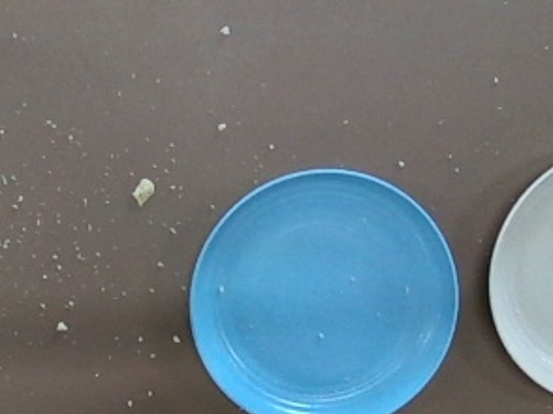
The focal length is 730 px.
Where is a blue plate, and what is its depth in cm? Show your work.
Pixel: (322, 281)
Edges: (190, 301), (458, 301)
Span in pixels = 458 − 190 = 268 px
Real span ≈ 19.8 cm
Depth = focal length × real span ÷ span in pixels = 730 × 19.8 ÷ 268 = 53.9 cm
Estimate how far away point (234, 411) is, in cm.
57.2
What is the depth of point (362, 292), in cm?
55.3
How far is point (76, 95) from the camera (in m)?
0.54
